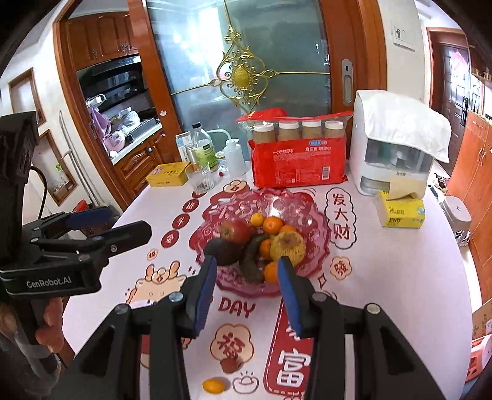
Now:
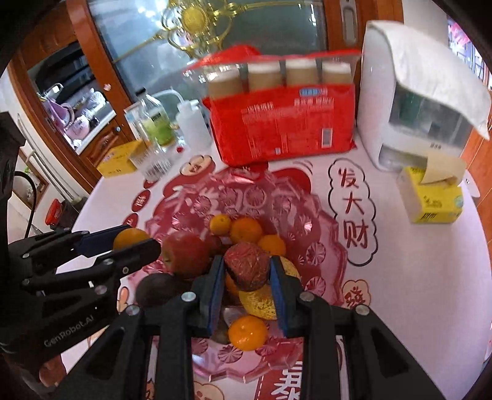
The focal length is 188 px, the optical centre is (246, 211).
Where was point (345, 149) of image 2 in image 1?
[338, 181]
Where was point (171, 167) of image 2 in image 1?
[215, 185]
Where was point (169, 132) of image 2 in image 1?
[214, 160]
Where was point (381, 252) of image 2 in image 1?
[358, 242]
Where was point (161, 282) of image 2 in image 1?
[225, 241]
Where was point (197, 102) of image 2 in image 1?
[238, 140]
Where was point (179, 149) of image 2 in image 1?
[220, 174]
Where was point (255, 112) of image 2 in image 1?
[282, 154]
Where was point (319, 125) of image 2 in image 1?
[320, 164]
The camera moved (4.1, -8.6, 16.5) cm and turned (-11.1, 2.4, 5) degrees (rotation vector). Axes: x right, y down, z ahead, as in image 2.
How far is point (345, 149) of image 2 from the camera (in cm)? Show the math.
Match in image 1: (338, 181)
Lens distortion: too large to triangulate
Depth by eye ≈ 33.9 cm
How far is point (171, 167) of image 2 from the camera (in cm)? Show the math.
Match in image 1: (215, 185)
Lens distortion: too large to triangulate
Depth by eye ≈ 43.2 cm
